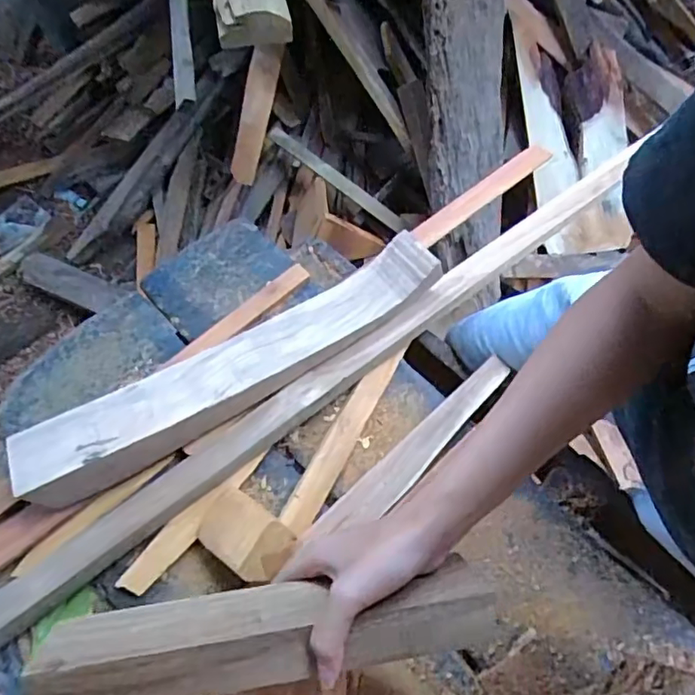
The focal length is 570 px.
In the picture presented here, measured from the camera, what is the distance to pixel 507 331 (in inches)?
25.66

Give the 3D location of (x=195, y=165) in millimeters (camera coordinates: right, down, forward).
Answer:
(-383, -461, 1425)

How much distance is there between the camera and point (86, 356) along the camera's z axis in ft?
2.418

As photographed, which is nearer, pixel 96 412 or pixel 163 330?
pixel 96 412

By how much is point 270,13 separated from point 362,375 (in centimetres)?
59.2

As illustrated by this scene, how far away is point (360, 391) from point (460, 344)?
0.546 feet

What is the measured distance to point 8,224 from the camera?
1.496m

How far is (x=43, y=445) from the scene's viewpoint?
1.993ft

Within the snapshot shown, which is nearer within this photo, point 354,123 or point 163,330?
point 163,330

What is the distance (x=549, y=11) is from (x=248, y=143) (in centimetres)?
68.8

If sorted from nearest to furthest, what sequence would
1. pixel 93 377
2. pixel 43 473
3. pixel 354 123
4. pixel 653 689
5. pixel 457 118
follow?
1. pixel 653 689
2. pixel 43 473
3. pixel 93 377
4. pixel 457 118
5. pixel 354 123

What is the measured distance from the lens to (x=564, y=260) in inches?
47.20

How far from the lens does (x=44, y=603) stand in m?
0.587

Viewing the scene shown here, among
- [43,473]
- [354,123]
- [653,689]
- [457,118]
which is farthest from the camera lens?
[354,123]

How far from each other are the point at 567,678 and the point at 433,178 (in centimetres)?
90.9

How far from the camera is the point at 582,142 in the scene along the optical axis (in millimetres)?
1107

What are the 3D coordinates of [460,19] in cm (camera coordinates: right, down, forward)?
(21.2, -61.7, 102.5)

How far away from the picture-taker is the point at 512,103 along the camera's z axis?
1.132 metres

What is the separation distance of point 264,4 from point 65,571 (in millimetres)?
813

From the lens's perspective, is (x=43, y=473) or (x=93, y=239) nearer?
(x=43, y=473)

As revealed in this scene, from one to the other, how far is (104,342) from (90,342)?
0.057 feet

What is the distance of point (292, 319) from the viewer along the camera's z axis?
69.6cm

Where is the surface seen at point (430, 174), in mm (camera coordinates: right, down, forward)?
(176, -365, 1170)
